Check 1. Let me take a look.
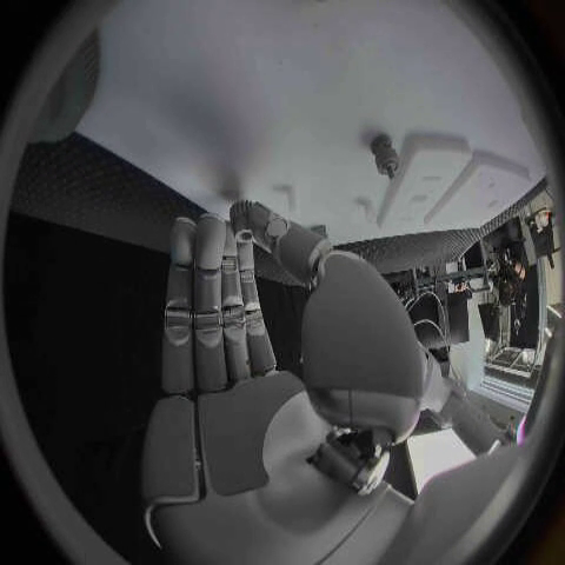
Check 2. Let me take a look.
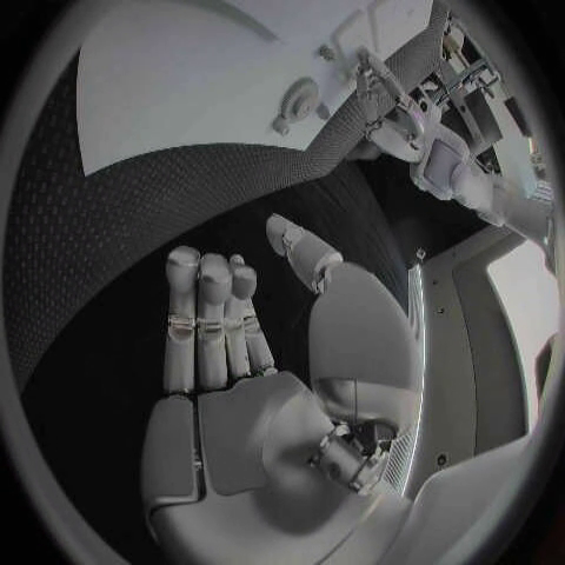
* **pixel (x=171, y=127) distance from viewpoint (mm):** 94
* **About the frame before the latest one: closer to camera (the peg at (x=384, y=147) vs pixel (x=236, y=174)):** peg at (x=384, y=147)
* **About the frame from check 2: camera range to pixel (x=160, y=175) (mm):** 128
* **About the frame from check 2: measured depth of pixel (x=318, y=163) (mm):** 468
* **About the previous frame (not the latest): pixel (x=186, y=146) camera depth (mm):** 68
